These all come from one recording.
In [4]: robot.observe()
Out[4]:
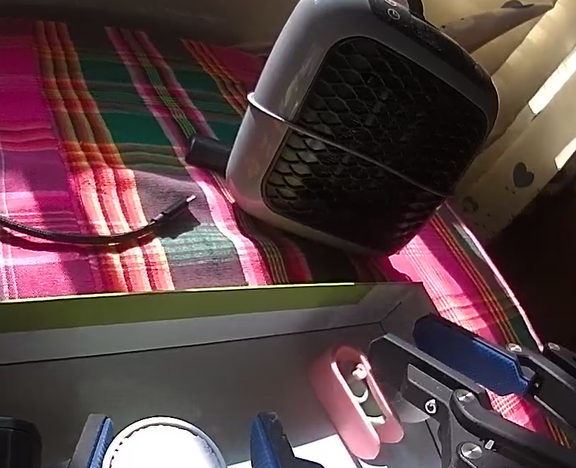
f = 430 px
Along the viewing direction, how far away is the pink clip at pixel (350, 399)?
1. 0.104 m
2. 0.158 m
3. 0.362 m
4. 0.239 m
2.

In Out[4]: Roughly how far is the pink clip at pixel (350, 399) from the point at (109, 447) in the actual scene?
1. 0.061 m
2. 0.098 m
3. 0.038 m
2.

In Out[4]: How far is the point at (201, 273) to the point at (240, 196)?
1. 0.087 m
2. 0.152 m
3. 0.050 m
3.

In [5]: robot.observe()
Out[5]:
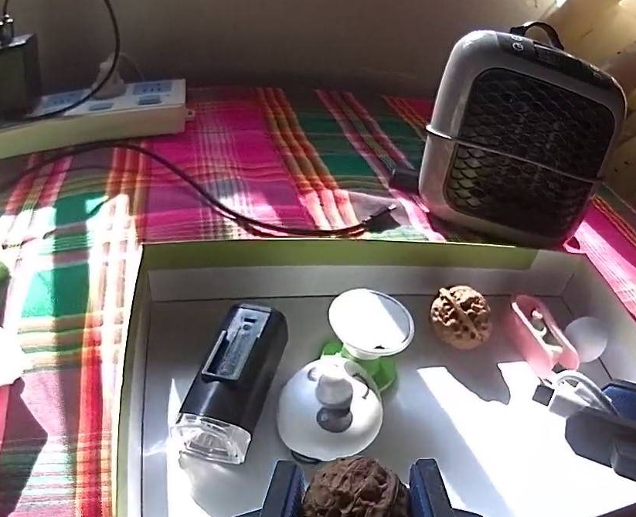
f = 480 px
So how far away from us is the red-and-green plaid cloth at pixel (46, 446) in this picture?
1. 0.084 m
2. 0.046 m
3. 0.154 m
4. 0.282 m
3.

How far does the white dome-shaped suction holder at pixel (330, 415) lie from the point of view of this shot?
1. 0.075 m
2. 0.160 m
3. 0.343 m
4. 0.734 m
2.

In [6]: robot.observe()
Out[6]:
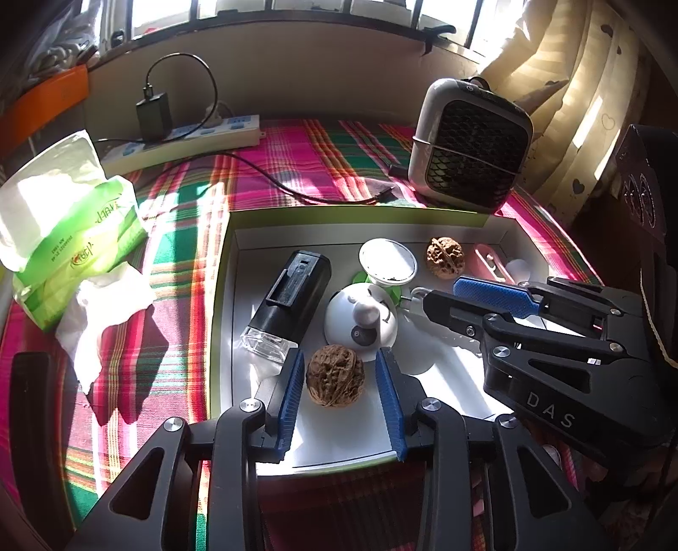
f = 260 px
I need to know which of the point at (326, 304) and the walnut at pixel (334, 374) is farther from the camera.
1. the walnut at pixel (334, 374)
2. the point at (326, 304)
2.

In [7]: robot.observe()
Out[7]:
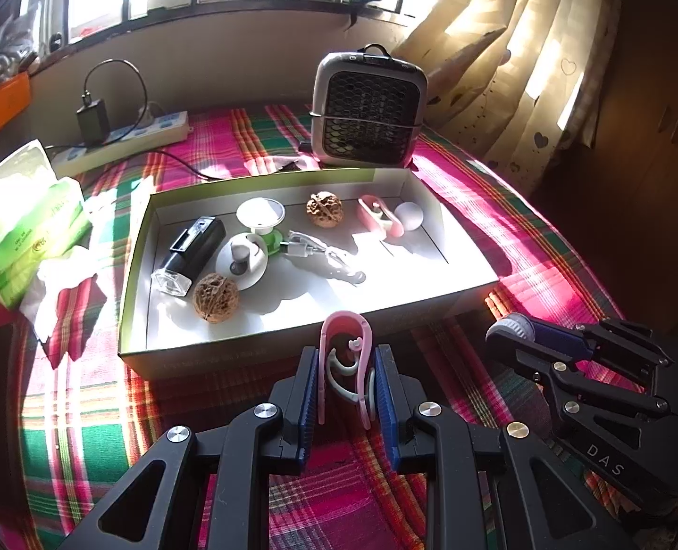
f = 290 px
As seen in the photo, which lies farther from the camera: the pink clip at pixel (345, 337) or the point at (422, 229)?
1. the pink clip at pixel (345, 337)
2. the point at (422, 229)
2.

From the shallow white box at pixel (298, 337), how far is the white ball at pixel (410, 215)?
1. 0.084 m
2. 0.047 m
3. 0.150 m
3.

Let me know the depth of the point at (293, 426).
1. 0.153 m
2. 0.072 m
2.

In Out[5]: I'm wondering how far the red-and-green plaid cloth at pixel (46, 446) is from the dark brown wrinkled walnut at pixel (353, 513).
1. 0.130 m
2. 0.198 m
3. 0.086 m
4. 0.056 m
1.

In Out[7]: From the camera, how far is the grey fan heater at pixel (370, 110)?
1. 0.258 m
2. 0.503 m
1.

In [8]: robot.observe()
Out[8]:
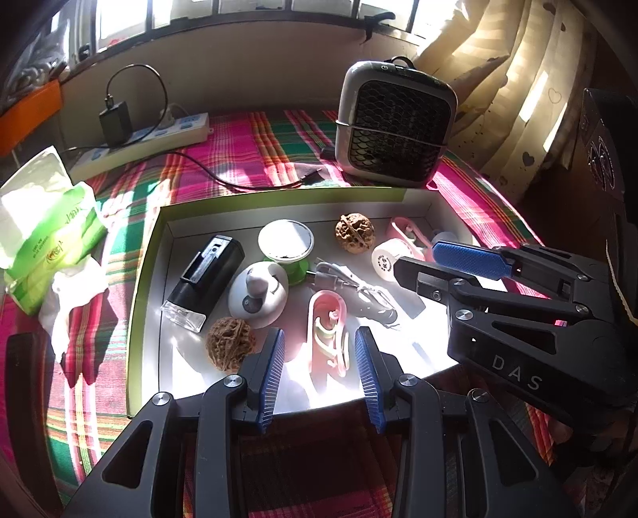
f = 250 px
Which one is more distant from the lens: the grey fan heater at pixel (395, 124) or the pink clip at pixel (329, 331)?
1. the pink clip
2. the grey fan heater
2.

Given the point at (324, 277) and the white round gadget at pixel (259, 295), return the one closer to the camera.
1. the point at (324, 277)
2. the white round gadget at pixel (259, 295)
2.

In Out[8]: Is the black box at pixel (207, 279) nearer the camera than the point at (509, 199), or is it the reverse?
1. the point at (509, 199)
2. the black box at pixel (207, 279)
2.

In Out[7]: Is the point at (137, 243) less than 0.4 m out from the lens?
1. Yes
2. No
1.

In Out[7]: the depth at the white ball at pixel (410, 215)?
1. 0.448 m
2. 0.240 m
2.

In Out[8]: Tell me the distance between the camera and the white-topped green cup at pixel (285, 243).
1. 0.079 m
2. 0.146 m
2.

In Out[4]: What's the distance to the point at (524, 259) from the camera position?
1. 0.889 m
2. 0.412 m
1.

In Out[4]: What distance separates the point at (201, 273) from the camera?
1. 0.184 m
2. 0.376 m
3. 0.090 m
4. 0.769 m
1.

